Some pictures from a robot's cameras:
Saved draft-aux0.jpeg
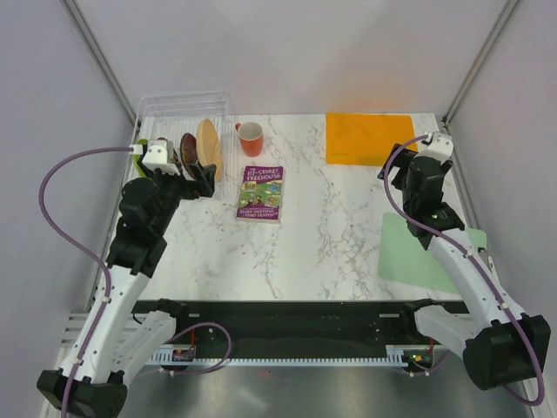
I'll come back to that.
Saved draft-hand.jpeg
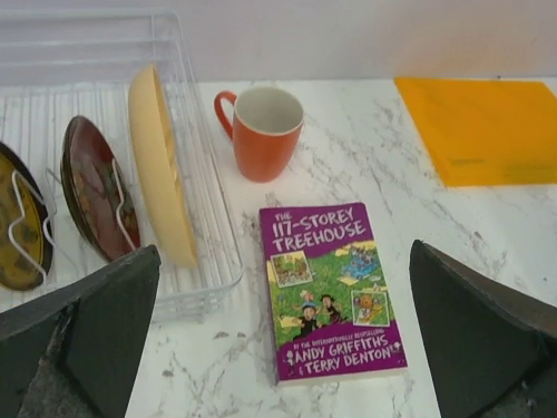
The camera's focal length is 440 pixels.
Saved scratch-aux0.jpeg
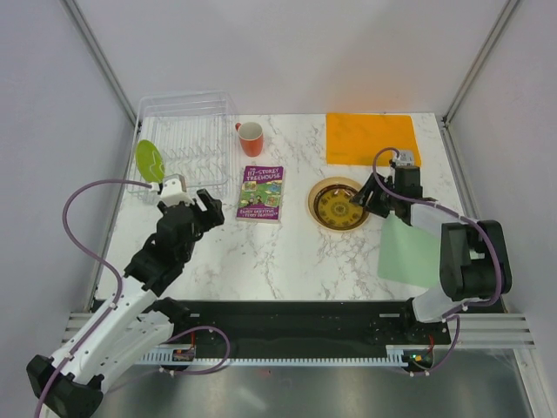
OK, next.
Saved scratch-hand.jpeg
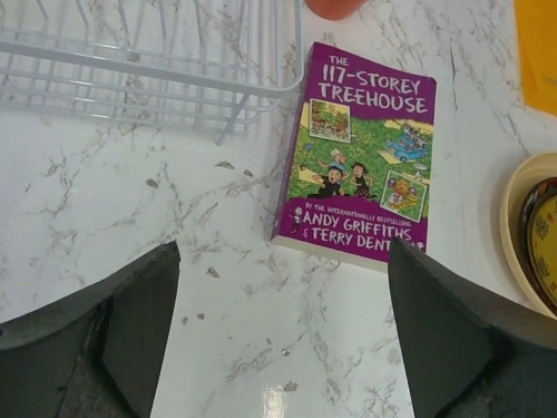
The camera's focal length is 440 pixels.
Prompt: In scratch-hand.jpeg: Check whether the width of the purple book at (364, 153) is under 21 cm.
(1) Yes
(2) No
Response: (1)

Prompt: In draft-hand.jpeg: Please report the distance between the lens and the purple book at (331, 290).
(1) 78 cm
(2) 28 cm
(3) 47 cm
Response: (3)

